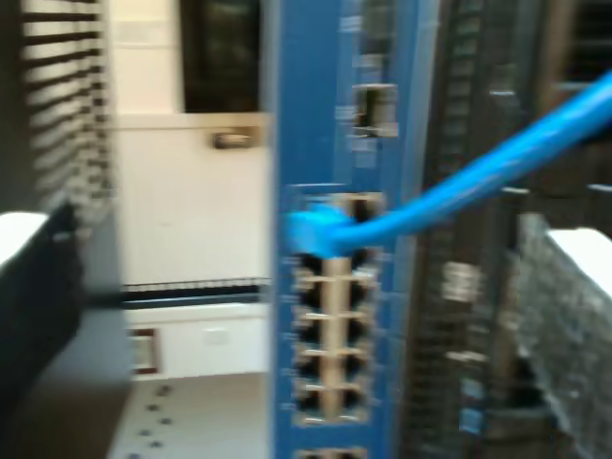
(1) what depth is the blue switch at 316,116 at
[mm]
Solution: The depth is 192 mm.
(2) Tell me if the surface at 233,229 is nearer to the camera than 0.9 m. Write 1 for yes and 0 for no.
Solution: 0
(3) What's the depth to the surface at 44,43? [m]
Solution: 0.397 m from the camera.
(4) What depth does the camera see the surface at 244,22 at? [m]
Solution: Looks like 2.122 m.
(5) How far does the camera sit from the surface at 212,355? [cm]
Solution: Somewhere near 208.9 cm.
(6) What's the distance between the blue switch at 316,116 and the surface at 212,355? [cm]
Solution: It's about 199.3 cm.
